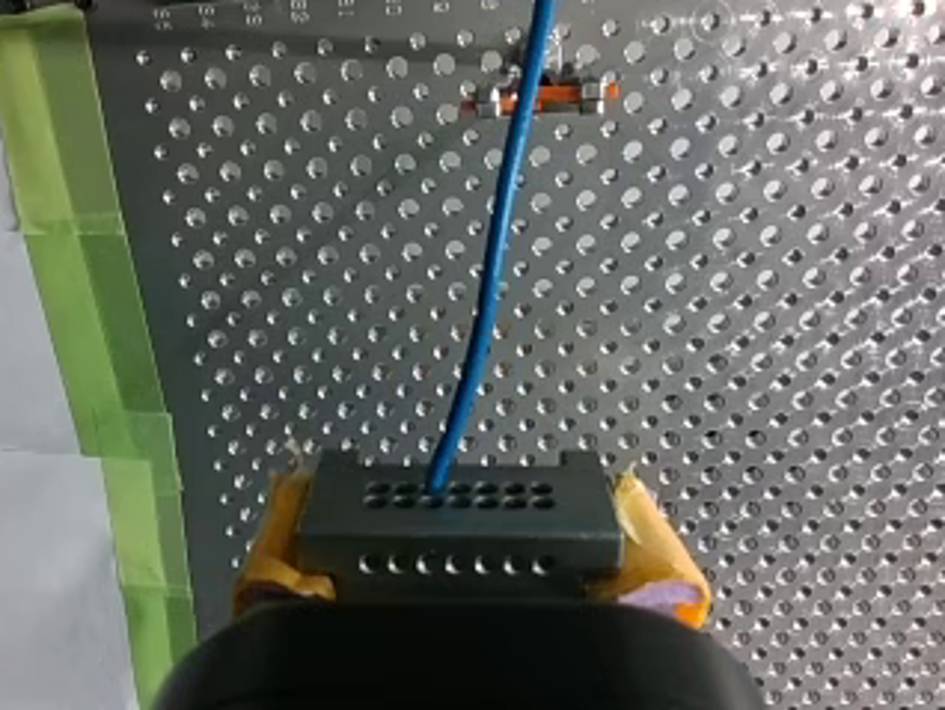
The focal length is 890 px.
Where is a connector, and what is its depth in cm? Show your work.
Position in the image: (462, 509)
Edge pixels: (292, 525), (619, 525)
Size in pixels = 619 − 292 = 327 px
Real size ≈ 4.1 cm
Depth = focal length × real size / size in pixels = 890 × 4.1 / 327 = 11.2 cm
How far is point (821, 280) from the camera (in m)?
0.407
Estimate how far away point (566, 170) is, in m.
0.395
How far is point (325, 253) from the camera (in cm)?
41.9
